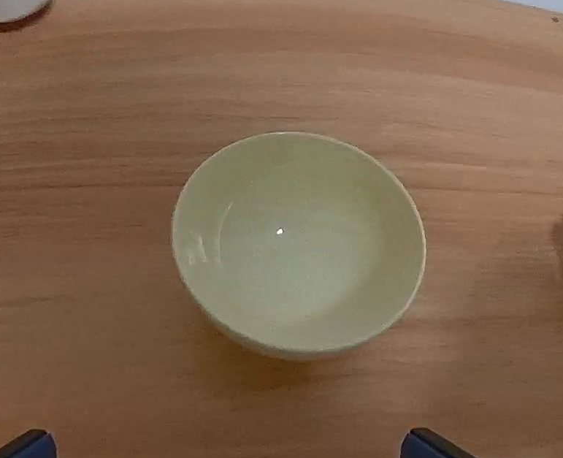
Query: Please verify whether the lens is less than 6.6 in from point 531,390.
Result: no
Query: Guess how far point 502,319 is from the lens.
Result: 11.6 in
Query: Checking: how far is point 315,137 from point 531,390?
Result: 7.2 in
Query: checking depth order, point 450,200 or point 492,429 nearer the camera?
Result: point 492,429
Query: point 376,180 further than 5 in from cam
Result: yes
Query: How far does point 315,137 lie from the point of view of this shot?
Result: 10.2 in
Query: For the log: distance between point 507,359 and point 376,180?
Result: 5.1 in
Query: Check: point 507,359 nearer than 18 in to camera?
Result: yes
